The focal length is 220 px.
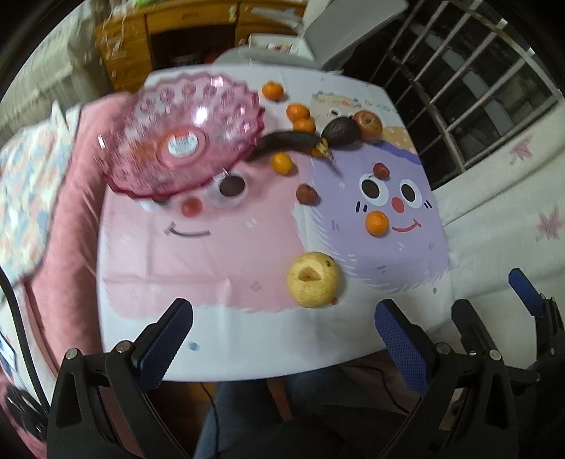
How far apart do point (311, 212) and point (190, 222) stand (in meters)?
0.196

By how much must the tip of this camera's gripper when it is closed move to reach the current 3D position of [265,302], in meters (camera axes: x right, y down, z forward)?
(-0.023, 0.058, 0.182)

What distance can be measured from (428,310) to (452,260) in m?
0.124

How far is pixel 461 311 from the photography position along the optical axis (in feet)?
0.349

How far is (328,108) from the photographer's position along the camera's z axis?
0.439m

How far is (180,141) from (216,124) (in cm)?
7.4

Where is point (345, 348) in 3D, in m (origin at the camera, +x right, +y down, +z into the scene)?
(0.106, 0.179, 0.317)

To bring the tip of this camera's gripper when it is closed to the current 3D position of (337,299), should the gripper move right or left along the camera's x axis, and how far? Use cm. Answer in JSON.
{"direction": "right", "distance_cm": 9.0}

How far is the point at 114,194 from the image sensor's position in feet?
0.992

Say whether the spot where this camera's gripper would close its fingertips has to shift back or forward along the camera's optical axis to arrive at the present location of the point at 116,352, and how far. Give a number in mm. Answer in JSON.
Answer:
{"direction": "back", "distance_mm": 71}

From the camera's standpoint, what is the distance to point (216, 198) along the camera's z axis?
13.24 inches

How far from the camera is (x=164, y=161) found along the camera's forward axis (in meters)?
0.333

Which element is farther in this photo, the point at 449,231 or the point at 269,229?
the point at 449,231

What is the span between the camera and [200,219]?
0.324 m

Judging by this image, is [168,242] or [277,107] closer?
[168,242]

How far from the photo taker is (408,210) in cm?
40.8

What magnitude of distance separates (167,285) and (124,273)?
0.081 m

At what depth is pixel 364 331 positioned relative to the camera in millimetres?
329

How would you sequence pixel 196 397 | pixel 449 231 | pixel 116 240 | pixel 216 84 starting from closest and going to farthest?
pixel 116 240 < pixel 216 84 < pixel 449 231 < pixel 196 397

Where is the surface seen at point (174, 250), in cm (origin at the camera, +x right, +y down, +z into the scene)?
(-16.3, 1.6, 30.5)

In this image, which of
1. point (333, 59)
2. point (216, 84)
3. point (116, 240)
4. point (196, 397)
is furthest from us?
point (196, 397)

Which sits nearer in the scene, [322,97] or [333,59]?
[322,97]

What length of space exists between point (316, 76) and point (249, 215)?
0.453 meters

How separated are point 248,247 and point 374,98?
1.826ft

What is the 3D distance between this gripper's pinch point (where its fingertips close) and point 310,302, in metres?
0.169

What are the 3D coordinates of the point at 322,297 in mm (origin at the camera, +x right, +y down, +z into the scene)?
(56, 78, 284)

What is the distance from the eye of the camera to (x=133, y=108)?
0.283 m
